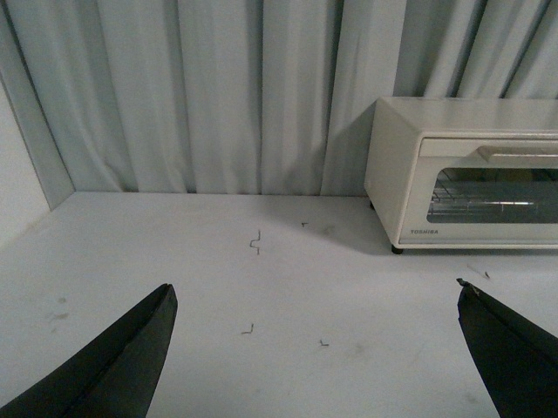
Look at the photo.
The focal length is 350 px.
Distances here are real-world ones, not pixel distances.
Input: What is the direct line distance between the spot at pixel (407, 53) and the spot at pixel (66, 65)?
Output: roughly 21.3 in
Input: What's the depth to the spot at pixel (284, 374)?
Output: roughly 14.2 in
Input: Tell me the distance from the viewpoint to the spot at pixel (407, 53).
Output: roughly 21.9 in
Input: Work out whether the spot at pixel (194, 195) or the spot at pixel (66, 65) is the more distant one.
Output: the spot at pixel (194, 195)
Input: From the camera, how far is the spot at pixel (316, 267)?
Output: roughly 20.0 in
Input: The spot at pixel (275, 92) and the spot at pixel (194, 195): distance?
Output: roughly 10.2 in
